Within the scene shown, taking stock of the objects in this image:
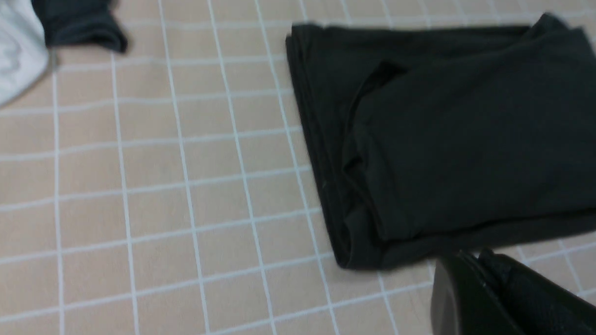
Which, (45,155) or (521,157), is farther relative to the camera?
(521,157)

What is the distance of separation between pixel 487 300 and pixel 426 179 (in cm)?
30.0

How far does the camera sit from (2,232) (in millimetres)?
323

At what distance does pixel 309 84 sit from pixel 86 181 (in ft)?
0.684

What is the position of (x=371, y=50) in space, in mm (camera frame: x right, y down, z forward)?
(73, -116, 442)

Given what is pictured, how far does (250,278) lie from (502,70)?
0.318m

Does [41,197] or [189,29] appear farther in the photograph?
[189,29]

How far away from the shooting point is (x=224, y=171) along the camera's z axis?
0.376 meters

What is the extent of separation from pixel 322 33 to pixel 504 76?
18.6 centimetres

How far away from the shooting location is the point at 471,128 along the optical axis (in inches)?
16.20

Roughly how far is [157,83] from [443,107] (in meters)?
0.261

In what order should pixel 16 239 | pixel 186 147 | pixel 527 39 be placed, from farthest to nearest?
pixel 527 39 → pixel 186 147 → pixel 16 239

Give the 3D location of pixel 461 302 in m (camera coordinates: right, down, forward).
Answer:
(0.034, 0.028, 0.092)

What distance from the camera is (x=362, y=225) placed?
36.4 cm

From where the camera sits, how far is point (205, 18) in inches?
17.08

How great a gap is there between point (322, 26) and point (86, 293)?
1.017ft

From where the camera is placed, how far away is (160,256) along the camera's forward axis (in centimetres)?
33.7

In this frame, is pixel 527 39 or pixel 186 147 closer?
pixel 186 147

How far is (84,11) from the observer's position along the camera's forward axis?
0.399 m

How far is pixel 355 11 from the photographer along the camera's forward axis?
478 millimetres

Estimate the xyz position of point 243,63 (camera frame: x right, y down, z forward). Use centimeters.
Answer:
(-5.1, -9.8, 42.3)

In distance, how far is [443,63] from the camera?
0.433 metres

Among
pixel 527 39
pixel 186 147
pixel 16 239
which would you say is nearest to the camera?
pixel 16 239
